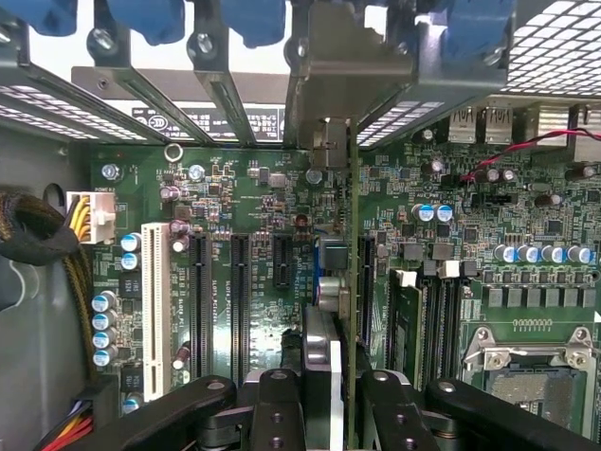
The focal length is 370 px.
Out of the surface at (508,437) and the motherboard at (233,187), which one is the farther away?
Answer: The motherboard at (233,187) is farther.
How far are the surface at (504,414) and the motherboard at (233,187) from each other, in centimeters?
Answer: It's about 14.4 cm.
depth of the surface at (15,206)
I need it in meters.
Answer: Roughly 0.128 m from the viewpoint.
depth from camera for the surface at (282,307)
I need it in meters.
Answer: I'd say 0.191 m.
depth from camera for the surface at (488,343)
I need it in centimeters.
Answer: About 19.9 cm from the camera.
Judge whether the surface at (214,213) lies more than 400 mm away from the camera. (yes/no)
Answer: no
